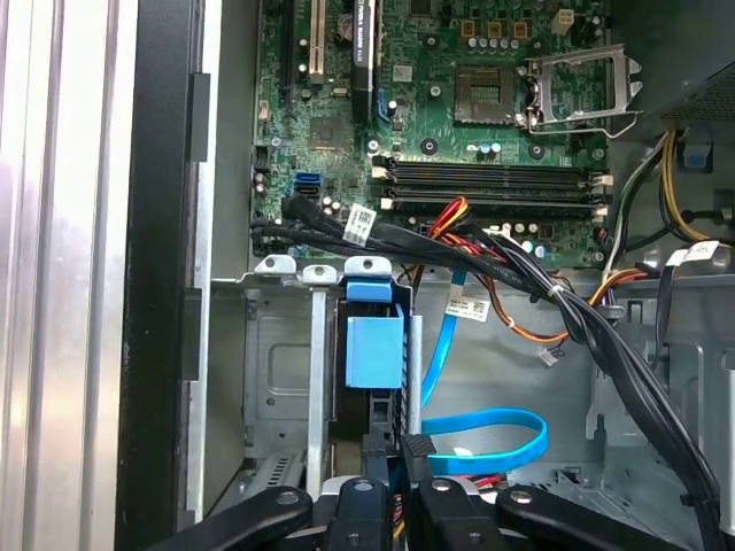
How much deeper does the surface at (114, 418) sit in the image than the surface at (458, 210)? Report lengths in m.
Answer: The additional distance from the camera to the surface at (114, 418), beyond the surface at (458, 210), is 0.075 metres.
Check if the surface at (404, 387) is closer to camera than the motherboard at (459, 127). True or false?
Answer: true
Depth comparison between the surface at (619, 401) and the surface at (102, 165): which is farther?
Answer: In this photo, of the surface at (619, 401) and the surface at (102, 165), the more distant one is the surface at (102, 165).
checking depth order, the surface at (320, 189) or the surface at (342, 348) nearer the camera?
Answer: In this photo, of the surface at (320, 189) and the surface at (342, 348), the one closer to the camera is the surface at (342, 348).
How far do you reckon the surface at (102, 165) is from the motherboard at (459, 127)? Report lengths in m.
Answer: Between the surface at (102, 165) and the motherboard at (459, 127), the distance is 0.259 metres.
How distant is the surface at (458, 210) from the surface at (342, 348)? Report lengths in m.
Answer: The surface at (342, 348) and the surface at (458, 210) sit about 0.117 metres from each other.
